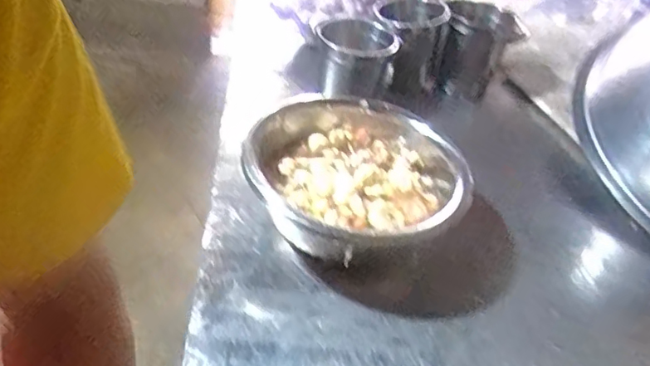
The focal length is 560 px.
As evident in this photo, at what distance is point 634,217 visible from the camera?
854 mm

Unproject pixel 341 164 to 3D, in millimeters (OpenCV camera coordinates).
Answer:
(22, -25, 755)

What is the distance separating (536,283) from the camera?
2.559 ft

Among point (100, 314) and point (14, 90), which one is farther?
point (100, 314)

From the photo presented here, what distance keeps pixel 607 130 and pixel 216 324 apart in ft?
2.232

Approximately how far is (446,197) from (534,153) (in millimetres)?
324

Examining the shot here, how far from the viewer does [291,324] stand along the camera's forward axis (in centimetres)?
62.9

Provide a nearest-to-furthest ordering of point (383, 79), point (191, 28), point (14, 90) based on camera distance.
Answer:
point (14, 90) → point (383, 79) → point (191, 28)

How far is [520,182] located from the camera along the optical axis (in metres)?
0.970

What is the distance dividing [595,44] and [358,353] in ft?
2.811

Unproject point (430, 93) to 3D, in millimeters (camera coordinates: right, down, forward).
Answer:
(199, -169, 1065)

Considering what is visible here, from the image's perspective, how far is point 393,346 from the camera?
0.621 metres

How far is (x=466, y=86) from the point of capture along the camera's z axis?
3.358ft

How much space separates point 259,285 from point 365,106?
0.310 meters

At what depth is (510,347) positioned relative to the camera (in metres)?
0.639

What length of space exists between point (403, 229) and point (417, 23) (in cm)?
48.9

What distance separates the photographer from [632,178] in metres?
0.868

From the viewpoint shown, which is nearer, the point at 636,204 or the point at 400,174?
the point at 400,174

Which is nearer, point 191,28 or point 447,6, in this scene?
point 447,6

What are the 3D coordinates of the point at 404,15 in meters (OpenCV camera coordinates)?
(0.149, -0.314, 1.055)

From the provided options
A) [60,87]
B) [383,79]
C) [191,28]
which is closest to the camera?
[60,87]

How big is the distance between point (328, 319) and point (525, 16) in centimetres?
89.7

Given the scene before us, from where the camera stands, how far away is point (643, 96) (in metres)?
0.834
